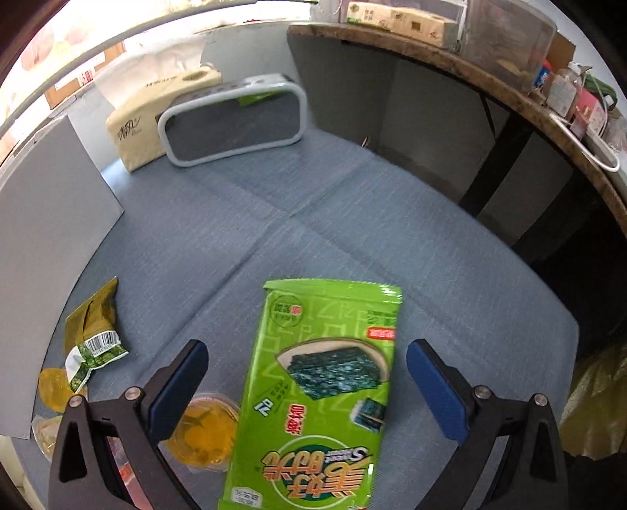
Now determine: the surface at (473, 113) or the surface at (464, 311), which is farther from the camera?
Answer: The surface at (473, 113).
what is distance between the surface at (129, 297) and the surface at (365, 316)
Answer: 6.3 inches.
Depth ordering question: the surface at (365, 316) in front of the surface at (238, 228) relative to the camera?
Answer: Yep.
Work out how far the surface at (129, 297) is from the camera's viewpoint.
Answer: 5.5 inches.
What depth would a depth sensor at the camera report for the surface at (162, 221)?
Answer: 6.8 inches.
